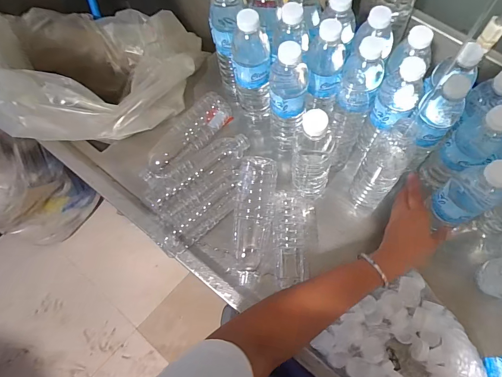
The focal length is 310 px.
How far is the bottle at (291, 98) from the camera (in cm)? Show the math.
Edges: (288, 40), (288, 152)
True size ≈ 18.1 cm
Apparent size = 152 − 40 = 112 px
Depth = focal length × true size ÷ apparent size = 310 × 18.1 ÷ 112 = 50.1 cm
